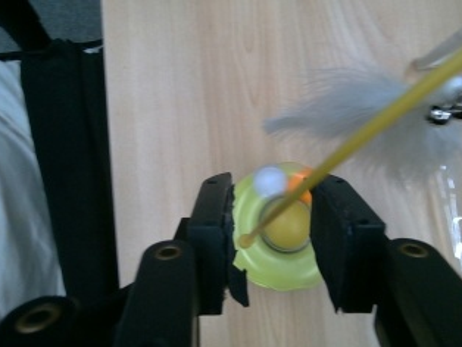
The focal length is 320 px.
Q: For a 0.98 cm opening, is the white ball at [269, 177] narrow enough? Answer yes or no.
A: no
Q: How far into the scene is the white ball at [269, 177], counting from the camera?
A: About 21.8 cm from the camera.
